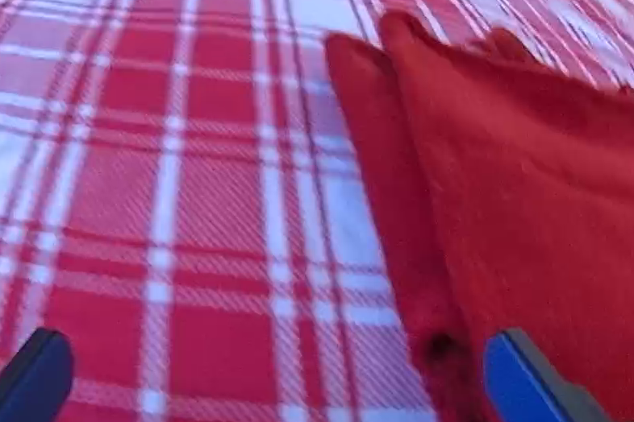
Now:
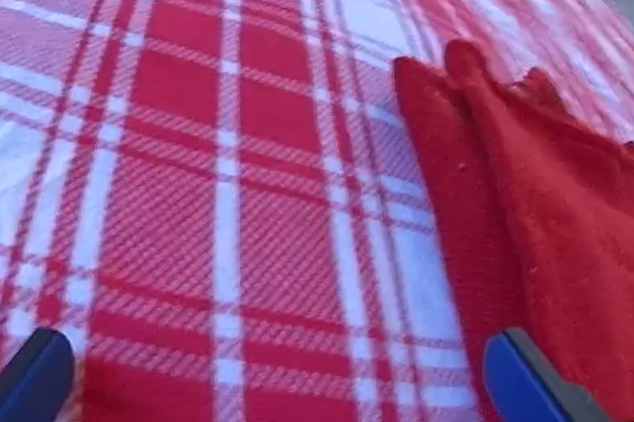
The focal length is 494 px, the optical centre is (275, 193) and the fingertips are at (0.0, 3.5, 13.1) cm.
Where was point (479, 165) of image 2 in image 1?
[400, 111]
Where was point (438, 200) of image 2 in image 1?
[360, 146]
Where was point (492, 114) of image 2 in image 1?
[410, 66]
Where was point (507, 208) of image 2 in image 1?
[415, 139]
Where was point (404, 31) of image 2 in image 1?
[355, 16]
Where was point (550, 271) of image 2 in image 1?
[460, 189]
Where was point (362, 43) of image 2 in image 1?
[308, 31]
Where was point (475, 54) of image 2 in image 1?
[409, 20]
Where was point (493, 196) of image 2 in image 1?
[407, 133]
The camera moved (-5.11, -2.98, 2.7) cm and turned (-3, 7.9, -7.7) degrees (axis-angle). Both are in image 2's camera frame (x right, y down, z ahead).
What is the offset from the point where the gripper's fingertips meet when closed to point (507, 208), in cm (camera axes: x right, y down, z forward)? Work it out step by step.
In image 1: (415, 139)
Lens distortion: too large to triangulate
Estimated depth ~ 16.3 cm
Right of the camera ~ 8.3 cm
Down from the camera ~ 0.5 cm
From the fingertips = (right, down, depth) - fingertips = (8.3, 0.5, 16.3) - (0.0, 3.5, 13.1) = (8.3, -3.0, 3.2) cm
If I closed now, would that point be between the fingertips? no
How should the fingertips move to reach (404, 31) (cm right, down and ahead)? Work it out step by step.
In image 1: (355, 16)
Lens distortion: significant, but it mostly cancels in the depth
With the camera's turn undone = (355, 16) rotated by (3, -7.9, 7.7) degrees = (312, -3)
Disparity in x = 312 - 404 = -92 px
Pixels from centre = 312 - 275 = 37 px
Depth = (focal length * move right - pixels from centre * move ahead) / disparity = (494 * (-5.11) - 37 * 2.7) / (-92) = (-2524.34 - 99.9) / (-92) = -2624.24 / (-92) = 28.5 cm
Right of the camera ~ 7.9 cm
Down from the camera ~ -10.0 cm
From the fingertips = (right, down, depth) - fingertips = (7.9, -10.0, 28.5) - (0.0, 3.5, 13.1) = (7.9, -13.5, 15.4) cm
If I closed now, would that point be between the fingertips? no
